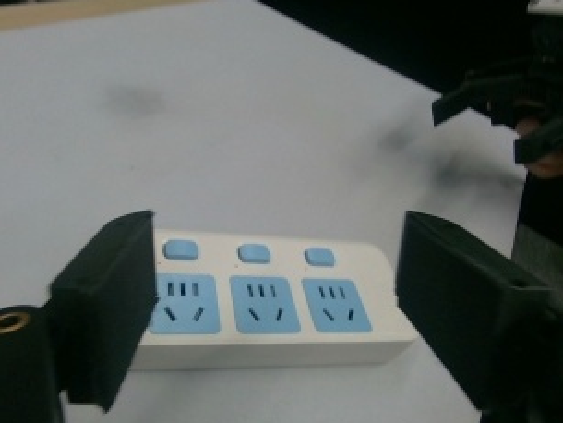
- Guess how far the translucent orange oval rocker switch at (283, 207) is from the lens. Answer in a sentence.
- I can't tell, because I don't see any translucent orange oval rocker switch.
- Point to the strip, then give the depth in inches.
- (270, 300), 8.4 in
